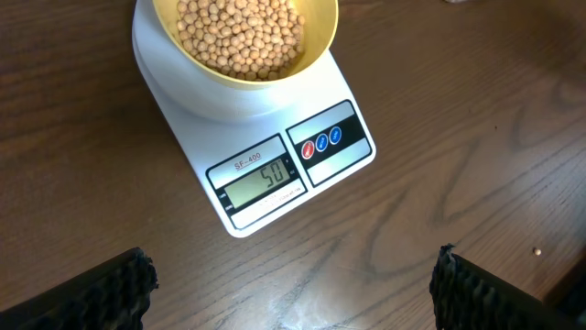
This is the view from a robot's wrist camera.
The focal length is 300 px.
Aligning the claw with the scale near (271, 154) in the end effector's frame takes 0.019 meters left and 0.027 meters down.
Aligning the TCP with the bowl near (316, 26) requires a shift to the right.
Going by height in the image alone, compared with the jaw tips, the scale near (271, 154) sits higher.
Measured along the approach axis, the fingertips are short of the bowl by 0.175 meters.
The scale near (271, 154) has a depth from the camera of 0.244 meters.
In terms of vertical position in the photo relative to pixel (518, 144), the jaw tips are further down.
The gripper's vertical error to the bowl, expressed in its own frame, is 0.068 meters up.
